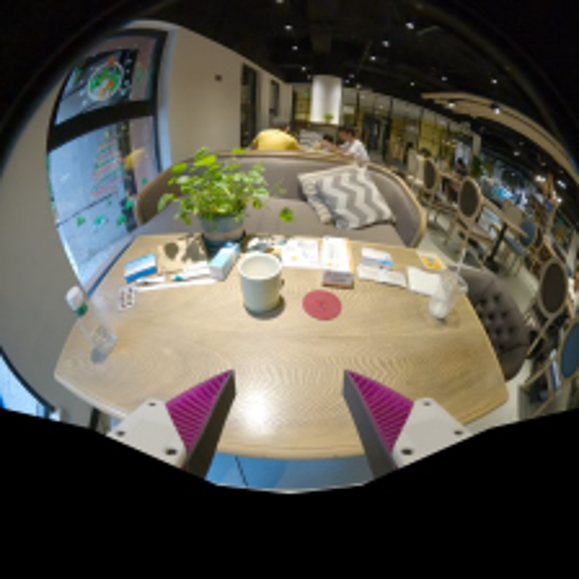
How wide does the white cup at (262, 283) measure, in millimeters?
roughly 86mm
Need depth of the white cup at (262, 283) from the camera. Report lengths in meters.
roughly 0.416m
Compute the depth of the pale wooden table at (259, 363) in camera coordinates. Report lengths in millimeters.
roughly 391mm
